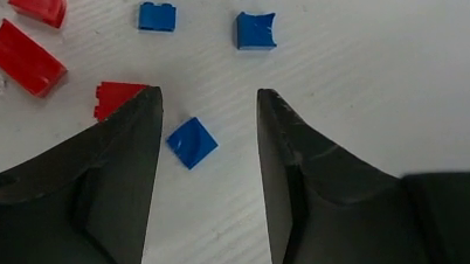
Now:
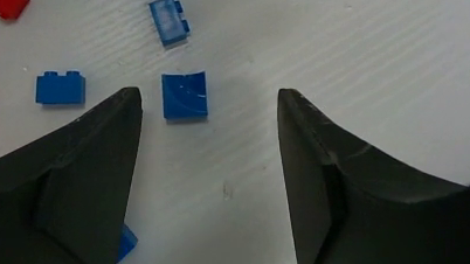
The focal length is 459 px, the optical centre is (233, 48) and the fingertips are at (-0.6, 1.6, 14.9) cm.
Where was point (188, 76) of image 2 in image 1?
[259, 17]
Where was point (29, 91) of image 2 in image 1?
[128, 18]
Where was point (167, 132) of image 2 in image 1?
[236, 62]
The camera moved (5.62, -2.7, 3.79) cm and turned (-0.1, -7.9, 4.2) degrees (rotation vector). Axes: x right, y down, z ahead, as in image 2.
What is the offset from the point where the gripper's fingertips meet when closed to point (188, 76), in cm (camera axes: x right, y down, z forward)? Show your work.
Match in image 1: (259, 17)
Lens distortion: small
Corrected for the turn = (259, 17) rotated by (0.1, 7.9, -4.2) degrees = (321, 11)
Shift in x = 321 − 188 = 133 px
Pixels from centre = 321 − 233 = 88 px
Depth = (focal length × move right − pixels from centre × move ahead) ÷ shift = (459 × 5.62 − 88 × 3.79) ÷ 133 = (2579.58 − 333.52) ÷ 133 = 2246.06 ÷ 133 = 16.9 cm
Right of the camera = (x − centre x) × depth ÷ focal length = (188 − 233) × 16.9 ÷ 459 = -1.7 cm
Down from the camera = (y − centre y) × depth ÷ focal length = (76 − 48) × 16.9 ÷ 459 = 1.0 cm
From the fingertips = (right, down, depth) − fingertips = (-1.7, 1.0, 16.9) − (-0.6, 1.6, 14.9) = (-1.1, -0.6, 2.0) cm
Between the fingers? no
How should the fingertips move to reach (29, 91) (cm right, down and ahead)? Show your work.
Match in image 1: (128, 18)
Lens distortion: small
Corrected for the turn = (128, 18) rotated by (0.1, 7.9, -4.2) degrees = (191, 23)
Shift in x = 191 − 29 = 162 px
Pixels from centre = 191 − 233 = -42 px
Depth = (focal length × move right − pixels from centre × move ahead) ÷ shift = (459 × 5.62 − (-42) × 3.79) ÷ 162 = (2579.58 − (-159.18)) ÷ 162 = 2738.76 ÷ 162 = 16.9 cm
Right of the camera = (x − centre x) × depth ÷ focal length = (29 − 233) × 16.9 ÷ 459 = -7.5 cm
Down from the camera = (y − centre y) × depth ÷ focal length = (91 − 48) × 16.9 ÷ 459 = 1.6 cm
From the fingertips = (right, down, depth) − fingertips = (-7.5, 1.6, 16.9) − (-0.6, 1.6, 14.9) = (-6.9, 0.0, 2.0) cm
Between the fingers? no
